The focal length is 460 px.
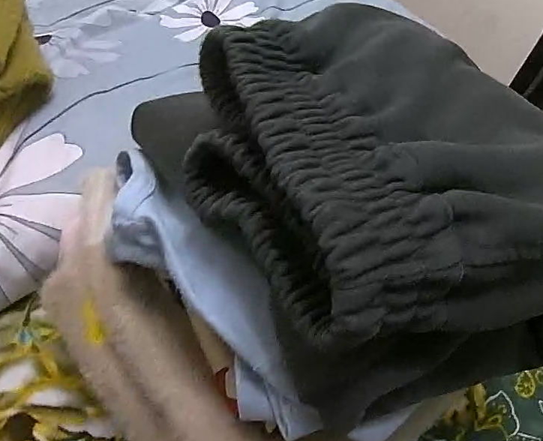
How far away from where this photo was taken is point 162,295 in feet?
0.691

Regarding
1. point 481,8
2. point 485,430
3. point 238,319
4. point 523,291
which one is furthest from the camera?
point 481,8

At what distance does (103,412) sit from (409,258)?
0.221m

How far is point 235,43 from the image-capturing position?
0.511 feet

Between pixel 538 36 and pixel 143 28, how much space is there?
1.579m

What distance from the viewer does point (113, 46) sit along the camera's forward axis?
461 mm

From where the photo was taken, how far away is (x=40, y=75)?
0.333m

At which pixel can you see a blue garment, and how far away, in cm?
(200, 262), 17.6 cm

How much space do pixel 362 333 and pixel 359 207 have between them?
3.3 cm

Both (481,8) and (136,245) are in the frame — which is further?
(481,8)

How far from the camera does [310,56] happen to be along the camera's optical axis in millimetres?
173

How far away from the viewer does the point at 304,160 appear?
0.439ft

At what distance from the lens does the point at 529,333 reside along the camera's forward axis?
0.210 metres

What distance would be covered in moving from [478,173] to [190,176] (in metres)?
0.100

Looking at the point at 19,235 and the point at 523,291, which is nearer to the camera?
the point at 523,291

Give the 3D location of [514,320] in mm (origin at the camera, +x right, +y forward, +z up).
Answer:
(85, 143, -32)

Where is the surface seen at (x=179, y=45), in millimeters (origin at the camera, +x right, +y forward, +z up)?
(-100, 480, 197)

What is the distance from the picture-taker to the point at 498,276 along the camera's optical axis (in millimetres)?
134
